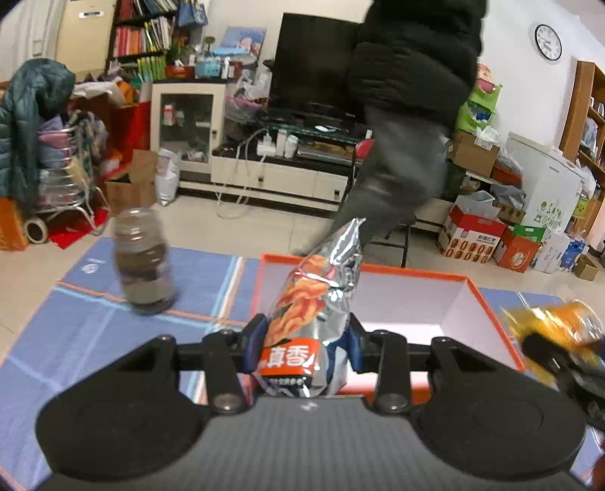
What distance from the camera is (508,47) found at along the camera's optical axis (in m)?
1.320

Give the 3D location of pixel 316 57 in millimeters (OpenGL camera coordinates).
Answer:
(26, 1133, -1370)

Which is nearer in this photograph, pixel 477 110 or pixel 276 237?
pixel 276 237

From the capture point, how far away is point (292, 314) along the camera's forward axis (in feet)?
0.417

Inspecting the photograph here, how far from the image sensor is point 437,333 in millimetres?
385

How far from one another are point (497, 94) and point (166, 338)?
2.139 metres

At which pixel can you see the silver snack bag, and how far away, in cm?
(315,302), 13.0 cm

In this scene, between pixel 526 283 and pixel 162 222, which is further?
pixel 526 283

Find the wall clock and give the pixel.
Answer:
(548, 36)

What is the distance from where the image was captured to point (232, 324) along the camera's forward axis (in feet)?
1.159

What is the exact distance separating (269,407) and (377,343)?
0.060m

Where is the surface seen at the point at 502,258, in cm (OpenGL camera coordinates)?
(118.5, -4.6, -146.8)

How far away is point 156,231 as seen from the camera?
311mm

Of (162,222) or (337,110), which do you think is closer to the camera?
(162,222)

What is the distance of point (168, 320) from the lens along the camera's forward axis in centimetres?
33.2

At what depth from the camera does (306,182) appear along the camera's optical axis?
1438 millimetres

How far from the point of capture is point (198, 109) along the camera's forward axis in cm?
139.5

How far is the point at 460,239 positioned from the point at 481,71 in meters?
1.164

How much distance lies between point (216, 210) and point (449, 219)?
128.9 centimetres
